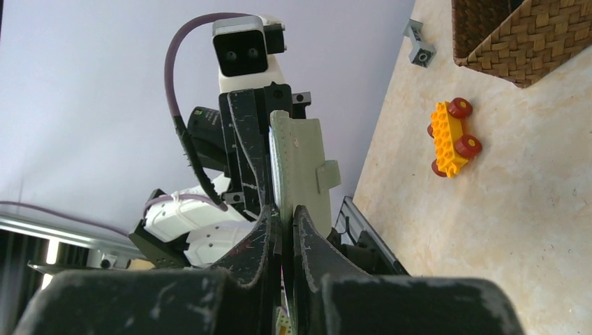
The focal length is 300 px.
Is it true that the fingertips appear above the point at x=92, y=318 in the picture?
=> Yes.
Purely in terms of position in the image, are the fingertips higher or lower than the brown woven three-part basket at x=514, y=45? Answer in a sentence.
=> The fingertips are lower in the image.
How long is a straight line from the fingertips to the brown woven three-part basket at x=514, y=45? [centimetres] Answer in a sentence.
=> Measured from the fingertips, the brown woven three-part basket is 26.3 centimetres away.
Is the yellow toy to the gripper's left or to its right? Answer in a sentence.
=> With the gripper as reference, the yellow toy sits to the right.
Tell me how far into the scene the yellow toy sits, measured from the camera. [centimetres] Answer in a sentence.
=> The distance from the camera to the yellow toy is 35.8 centimetres.
